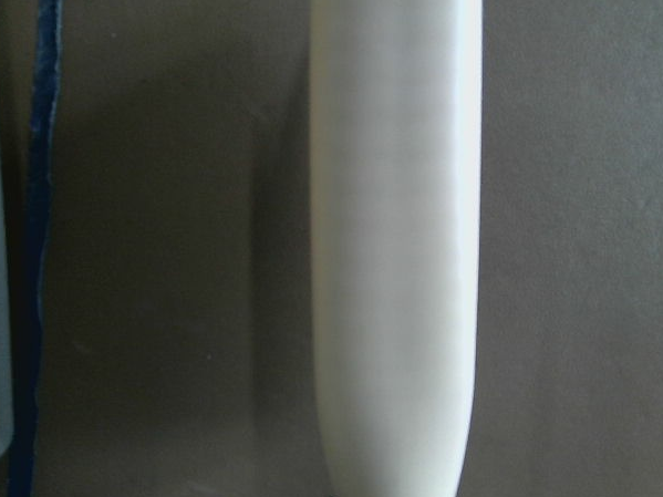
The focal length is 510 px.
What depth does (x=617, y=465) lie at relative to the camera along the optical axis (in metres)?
0.197

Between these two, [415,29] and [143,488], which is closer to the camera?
[415,29]

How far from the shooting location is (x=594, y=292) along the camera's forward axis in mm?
193

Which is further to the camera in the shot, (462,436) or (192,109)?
(192,109)

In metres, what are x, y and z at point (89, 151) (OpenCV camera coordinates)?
(-0.090, -0.036, 0.191)

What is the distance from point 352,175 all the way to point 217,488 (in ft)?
0.497

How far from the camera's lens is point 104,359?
0.645 ft

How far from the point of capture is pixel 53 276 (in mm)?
194

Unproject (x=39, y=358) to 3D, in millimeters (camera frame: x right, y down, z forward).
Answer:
(-111, 42, 197)

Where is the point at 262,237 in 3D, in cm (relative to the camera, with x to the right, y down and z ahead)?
(-2.6, -0.4, 19.3)

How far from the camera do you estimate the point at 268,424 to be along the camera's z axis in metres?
0.198

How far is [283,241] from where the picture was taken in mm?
193

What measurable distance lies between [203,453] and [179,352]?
1.60 inches

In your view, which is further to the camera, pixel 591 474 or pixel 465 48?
pixel 591 474

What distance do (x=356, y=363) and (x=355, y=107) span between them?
0.053 meters

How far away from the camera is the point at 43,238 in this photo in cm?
19.4

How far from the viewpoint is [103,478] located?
0.200 meters

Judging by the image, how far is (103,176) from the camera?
7.55 inches

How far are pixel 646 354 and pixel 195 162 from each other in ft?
0.614

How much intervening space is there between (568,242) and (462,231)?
10.2 centimetres

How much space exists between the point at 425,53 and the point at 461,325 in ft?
0.189
